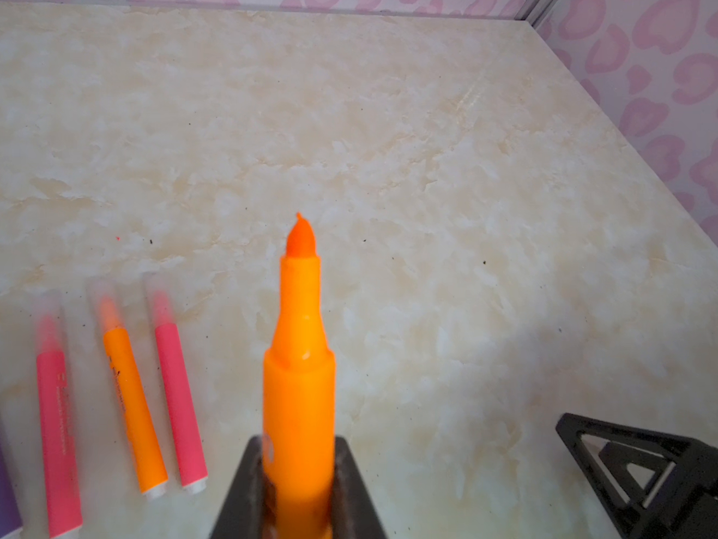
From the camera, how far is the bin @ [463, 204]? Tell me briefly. I'd need a view that shows the bin, and this one doesn't.
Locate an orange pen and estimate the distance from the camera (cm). [298, 375], 6.9 centimetres
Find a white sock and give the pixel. I don't see a white sock.
